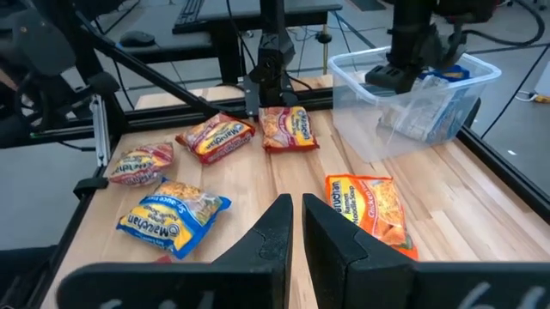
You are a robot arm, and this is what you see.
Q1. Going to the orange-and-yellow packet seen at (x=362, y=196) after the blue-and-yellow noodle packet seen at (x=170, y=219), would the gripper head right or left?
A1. right

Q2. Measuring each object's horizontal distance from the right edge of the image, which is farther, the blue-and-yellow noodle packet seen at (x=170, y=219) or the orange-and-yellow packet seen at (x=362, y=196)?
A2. the blue-and-yellow noodle packet

